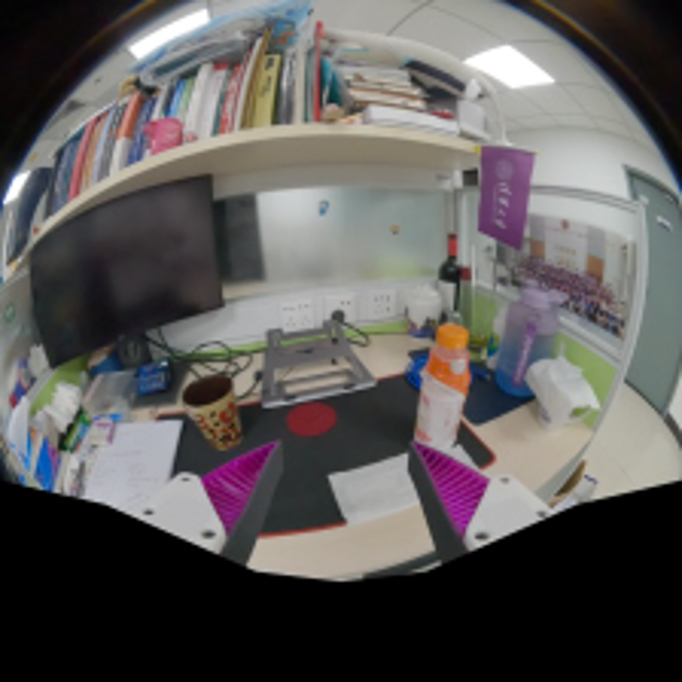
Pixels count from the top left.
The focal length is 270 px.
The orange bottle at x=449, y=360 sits 29.2 cm from the camera.
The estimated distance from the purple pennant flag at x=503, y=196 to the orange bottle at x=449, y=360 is 35.0 cm.
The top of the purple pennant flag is 47.5 cm above the work surface.
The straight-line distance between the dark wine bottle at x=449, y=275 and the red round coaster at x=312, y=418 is 51.1 cm.
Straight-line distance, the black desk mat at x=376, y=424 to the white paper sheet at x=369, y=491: 13.7 cm.
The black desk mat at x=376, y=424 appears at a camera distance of 43.6 cm.
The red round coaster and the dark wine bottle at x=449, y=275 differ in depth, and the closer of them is the red round coaster.
